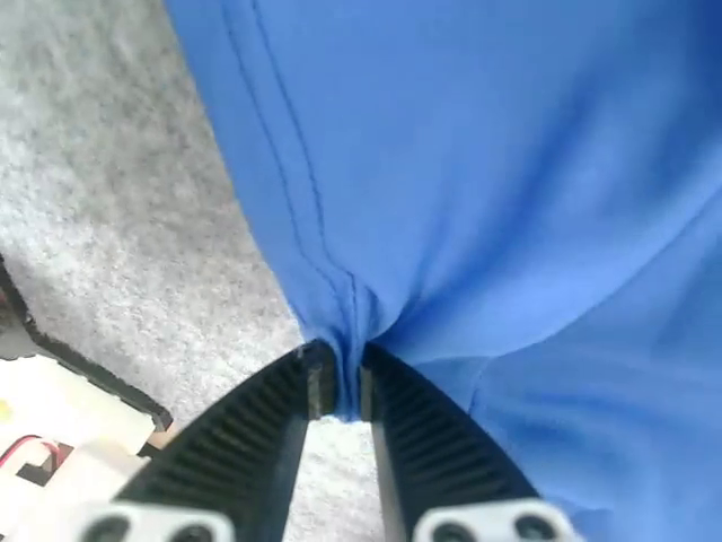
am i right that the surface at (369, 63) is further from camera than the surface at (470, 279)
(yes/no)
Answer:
No.
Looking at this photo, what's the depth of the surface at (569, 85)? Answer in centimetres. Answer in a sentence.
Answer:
From the viewpoint of this photo, the surface at (569, 85) is 9.3 centimetres away.
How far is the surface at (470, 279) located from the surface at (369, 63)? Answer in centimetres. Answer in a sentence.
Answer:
The Euclidean distance from the surface at (470, 279) to the surface at (369, 63) measures 5.4 centimetres.
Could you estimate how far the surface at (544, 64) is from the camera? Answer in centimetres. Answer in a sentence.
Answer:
From the look of it, the surface at (544, 64) is 9.2 centimetres from the camera.
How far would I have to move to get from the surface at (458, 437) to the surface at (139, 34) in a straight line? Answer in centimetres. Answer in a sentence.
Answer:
The surface at (458, 437) and the surface at (139, 34) are 10.6 centimetres apart.
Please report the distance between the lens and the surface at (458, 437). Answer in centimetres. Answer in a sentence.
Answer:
The distance between the camera and the surface at (458, 437) comes out to 9.5 centimetres.
